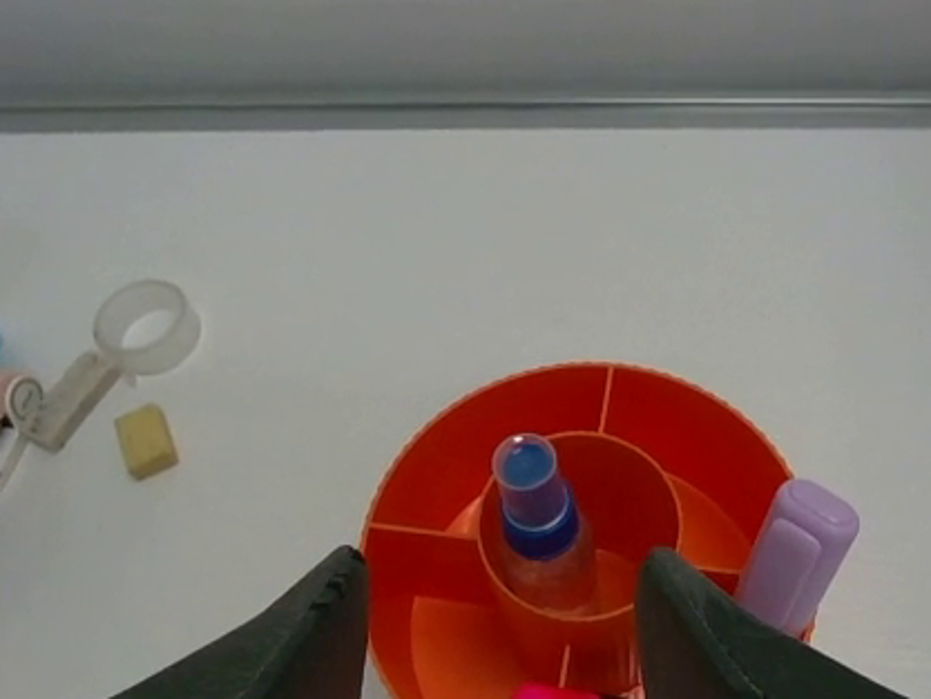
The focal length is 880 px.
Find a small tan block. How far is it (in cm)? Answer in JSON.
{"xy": [148, 447], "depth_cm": 42.0}
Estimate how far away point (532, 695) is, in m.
0.230
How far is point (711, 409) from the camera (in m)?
0.307
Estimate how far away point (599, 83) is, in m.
0.564
